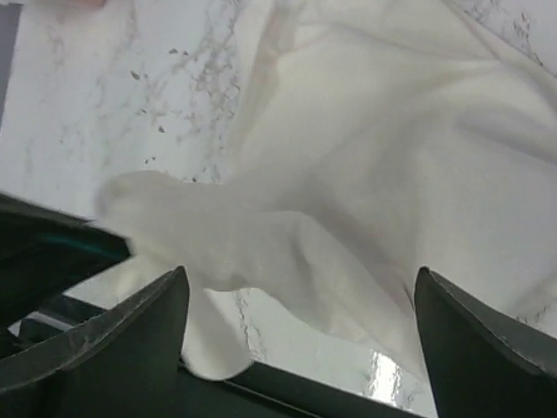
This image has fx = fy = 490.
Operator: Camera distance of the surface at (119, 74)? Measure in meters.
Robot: 0.62m
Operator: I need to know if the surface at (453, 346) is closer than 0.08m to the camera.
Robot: no
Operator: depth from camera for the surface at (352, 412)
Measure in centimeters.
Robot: 41cm
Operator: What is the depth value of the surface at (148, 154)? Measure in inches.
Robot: 23in
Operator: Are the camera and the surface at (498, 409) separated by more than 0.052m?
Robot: yes
